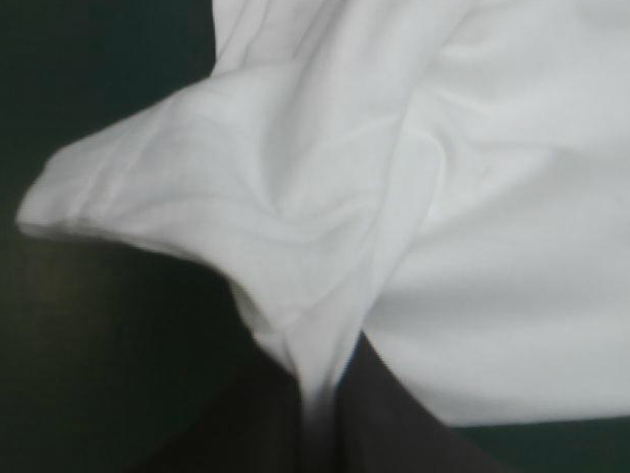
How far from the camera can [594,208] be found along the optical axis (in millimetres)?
187

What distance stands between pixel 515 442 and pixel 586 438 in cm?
3.2

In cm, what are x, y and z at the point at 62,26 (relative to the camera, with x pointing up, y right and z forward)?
(7.7, -9.3, 18.5)

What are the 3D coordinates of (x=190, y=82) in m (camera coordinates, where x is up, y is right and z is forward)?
(0.059, -0.047, 0.191)

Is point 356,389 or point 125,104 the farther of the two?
point 125,104

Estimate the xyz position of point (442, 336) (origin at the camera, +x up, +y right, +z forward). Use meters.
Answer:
(-0.034, 0.044, 0.178)

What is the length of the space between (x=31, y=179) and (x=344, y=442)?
0.566 feet

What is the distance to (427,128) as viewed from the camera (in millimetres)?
177

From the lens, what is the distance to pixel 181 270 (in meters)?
0.201

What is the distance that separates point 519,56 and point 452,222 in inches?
2.64

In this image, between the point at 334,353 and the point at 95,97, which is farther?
the point at 95,97

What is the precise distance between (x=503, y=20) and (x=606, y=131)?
0.187 feet

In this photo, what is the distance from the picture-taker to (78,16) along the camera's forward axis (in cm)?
18.6

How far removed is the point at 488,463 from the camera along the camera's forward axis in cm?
6.3

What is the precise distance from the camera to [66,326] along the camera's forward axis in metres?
0.202

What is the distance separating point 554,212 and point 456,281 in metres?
0.046

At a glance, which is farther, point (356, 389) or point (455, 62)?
point (455, 62)

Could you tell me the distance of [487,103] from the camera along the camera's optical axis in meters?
0.183

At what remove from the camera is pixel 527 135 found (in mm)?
188

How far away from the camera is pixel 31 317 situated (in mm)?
201

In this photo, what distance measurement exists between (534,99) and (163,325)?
0.166 metres
